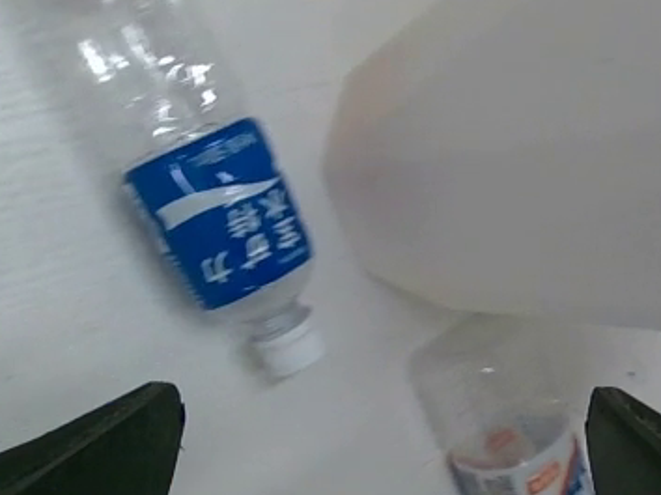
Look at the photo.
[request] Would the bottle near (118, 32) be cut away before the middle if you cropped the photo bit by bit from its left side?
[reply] yes
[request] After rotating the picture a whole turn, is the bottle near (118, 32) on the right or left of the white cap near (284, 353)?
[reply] left
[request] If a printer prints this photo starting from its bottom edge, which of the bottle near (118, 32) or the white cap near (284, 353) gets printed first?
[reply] the white cap
